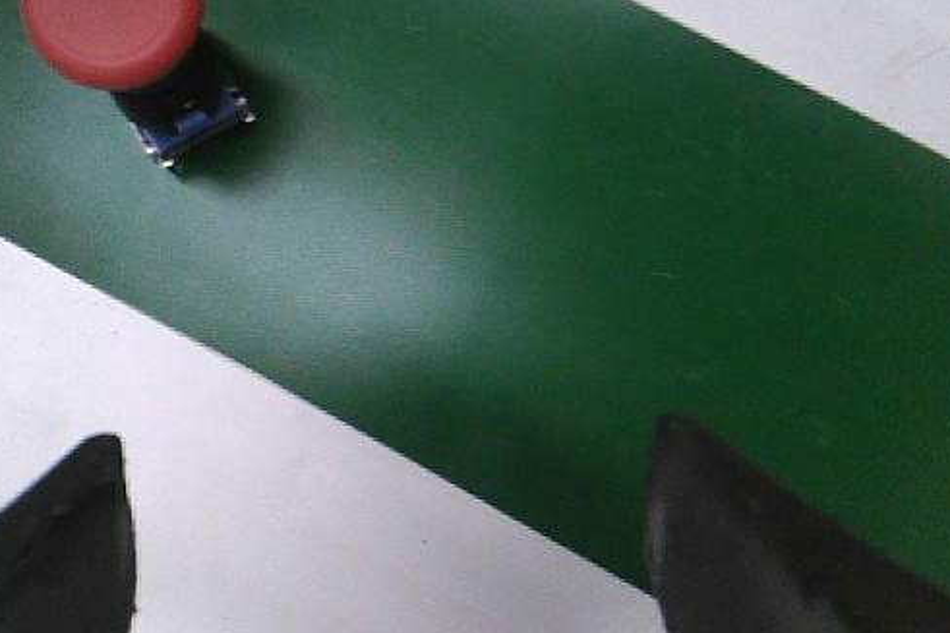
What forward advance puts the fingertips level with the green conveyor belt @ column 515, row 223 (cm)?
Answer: 16
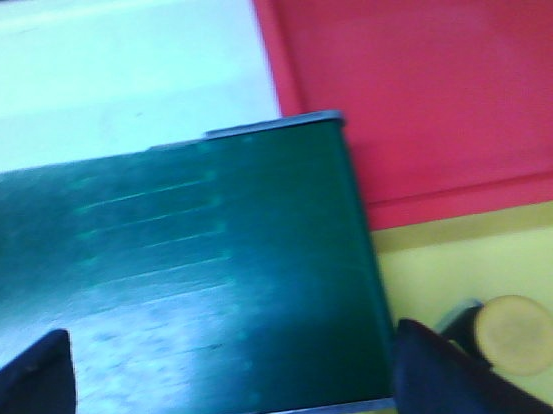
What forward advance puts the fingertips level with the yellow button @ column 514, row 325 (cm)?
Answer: 11
